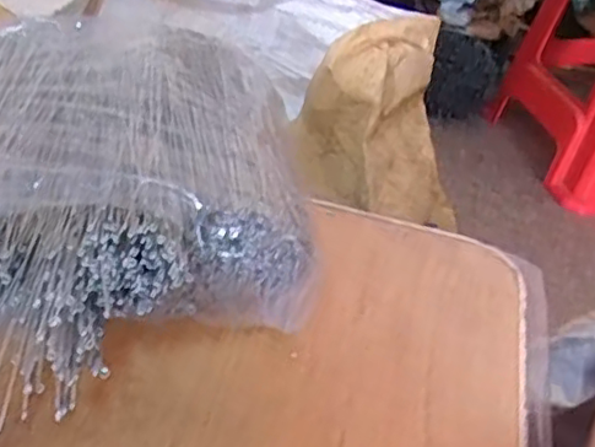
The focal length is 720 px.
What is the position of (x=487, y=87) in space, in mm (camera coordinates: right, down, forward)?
(429, -308, 1693)

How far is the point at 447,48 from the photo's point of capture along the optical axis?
5.409ft

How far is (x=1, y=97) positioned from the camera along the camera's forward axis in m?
0.36

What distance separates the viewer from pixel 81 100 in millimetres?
368

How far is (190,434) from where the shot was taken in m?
0.31

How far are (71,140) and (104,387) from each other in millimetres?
117

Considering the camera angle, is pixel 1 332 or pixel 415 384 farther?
pixel 415 384

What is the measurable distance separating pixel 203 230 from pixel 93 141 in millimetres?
75

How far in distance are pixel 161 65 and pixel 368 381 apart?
7.91 inches

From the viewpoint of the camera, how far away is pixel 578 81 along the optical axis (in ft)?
6.77

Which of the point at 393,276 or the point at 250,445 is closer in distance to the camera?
the point at 250,445

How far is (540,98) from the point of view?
1641 millimetres

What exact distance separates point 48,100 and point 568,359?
424mm

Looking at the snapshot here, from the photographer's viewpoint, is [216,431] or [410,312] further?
[410,312]

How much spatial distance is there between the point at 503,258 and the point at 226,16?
0.924 ft

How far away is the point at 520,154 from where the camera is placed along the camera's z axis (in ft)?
5.52

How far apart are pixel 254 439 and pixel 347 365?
0.213ft

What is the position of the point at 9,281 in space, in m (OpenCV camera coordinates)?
(-0.120, 0.024, 0.293)

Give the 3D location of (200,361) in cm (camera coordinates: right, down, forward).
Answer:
(-4.6, 6.5, 33.9)

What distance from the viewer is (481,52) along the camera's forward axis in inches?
66.87

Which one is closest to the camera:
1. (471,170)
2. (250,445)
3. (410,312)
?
(250,445)

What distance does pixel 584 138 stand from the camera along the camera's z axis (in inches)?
61.19

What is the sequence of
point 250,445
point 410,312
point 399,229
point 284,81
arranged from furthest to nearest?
point 284,81, point 399,229, point 410,312, point 250,445
